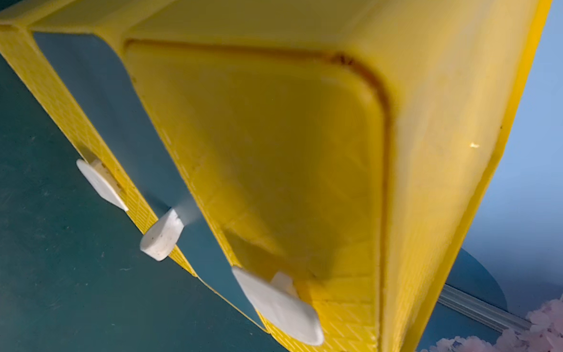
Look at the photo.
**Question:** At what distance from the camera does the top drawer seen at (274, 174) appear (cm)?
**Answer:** 7.4 cm.

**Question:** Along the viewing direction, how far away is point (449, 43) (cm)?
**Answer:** 6.0 cm.

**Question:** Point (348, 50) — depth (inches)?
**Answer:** 1.9 in.

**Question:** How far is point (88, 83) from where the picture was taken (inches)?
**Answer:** 4.4 in.

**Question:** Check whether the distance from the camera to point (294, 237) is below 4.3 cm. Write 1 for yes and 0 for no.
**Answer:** 0

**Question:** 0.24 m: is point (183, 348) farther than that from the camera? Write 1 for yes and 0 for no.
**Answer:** 1

